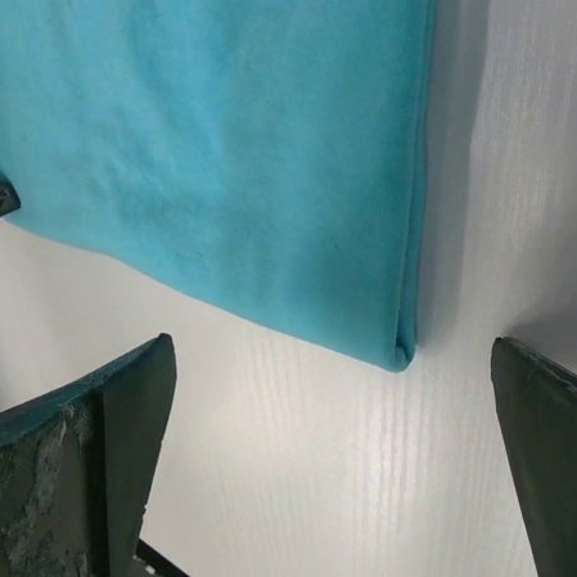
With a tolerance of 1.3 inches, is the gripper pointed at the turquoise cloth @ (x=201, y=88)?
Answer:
no
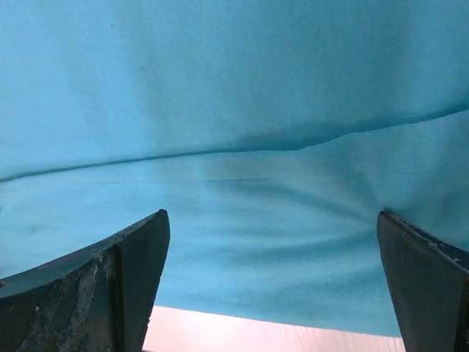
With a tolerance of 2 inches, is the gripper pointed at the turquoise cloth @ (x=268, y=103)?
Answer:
yes
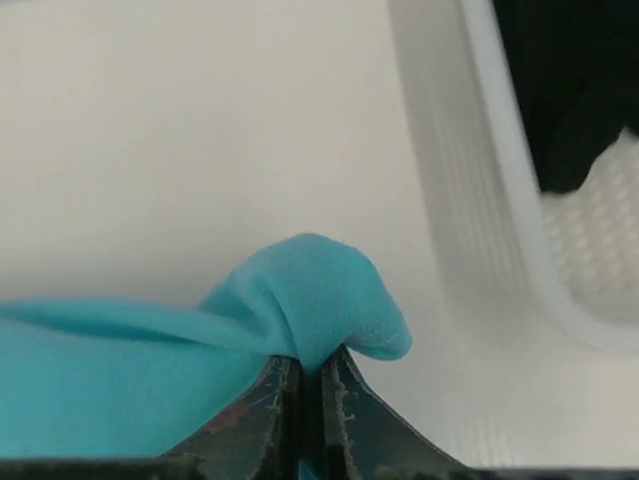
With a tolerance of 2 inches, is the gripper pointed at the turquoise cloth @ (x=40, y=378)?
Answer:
no
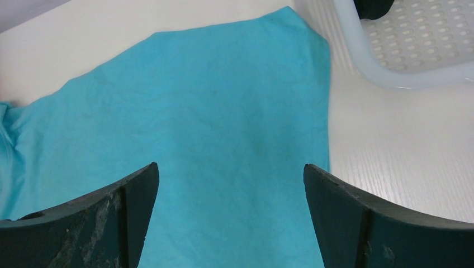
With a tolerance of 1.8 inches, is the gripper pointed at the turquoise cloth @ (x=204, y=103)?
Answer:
no
